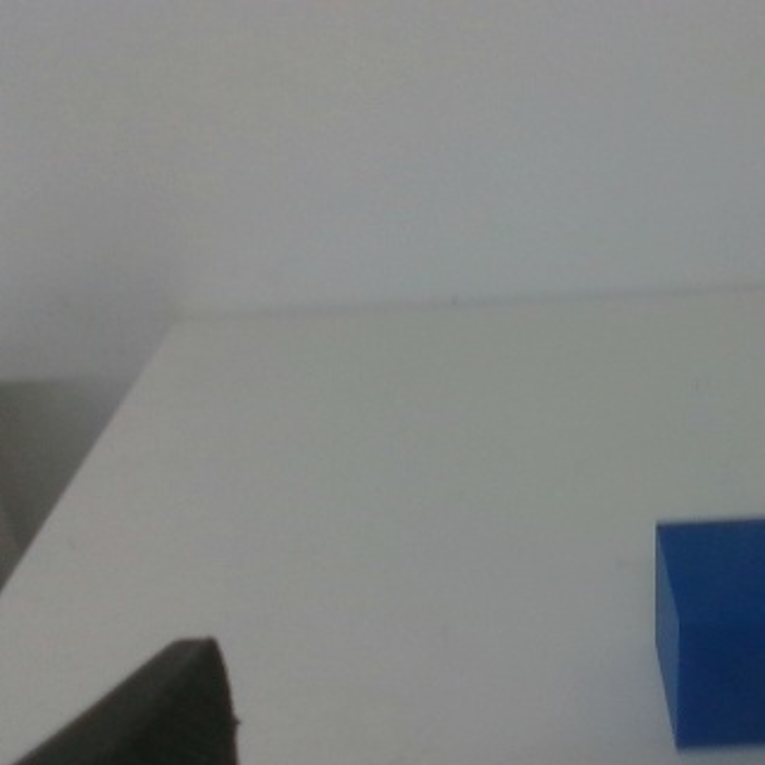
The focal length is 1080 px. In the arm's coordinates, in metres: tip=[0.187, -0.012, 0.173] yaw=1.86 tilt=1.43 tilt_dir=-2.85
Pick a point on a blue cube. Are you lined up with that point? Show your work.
Blue cube: pixel (756, 606)
Spot straight below the gripper: below the picture
Gap right in the picture ~ 0.054 m
Gap up in the picture ~ 0.148 m
Picture right, in the arm's axes = (cos(yaw), sin(yaw)) = (cos(1.86), sin(1.86)) = (-0.285, 0.958)
Picture up, in the arm's axes = (-sin(yaw), cos(yaw)) = (-0.958, -0.285)
Move = gap right * picture right + gap up * picture up = 0.054 * (-0.285, 0.958) + 0.148 * (-0.958, -0.285) = (-0.157, 0.010) m
Target = tip + move = (0.187, -0.012) + (-0.157, 0.010) = (0.030, -0.002) m
Distance to move = sqrt((-0.157)**2 + 0.010**2) = 0.157 m
Lined up (within 0.02 m)? 0.157 >= 0.02, so no
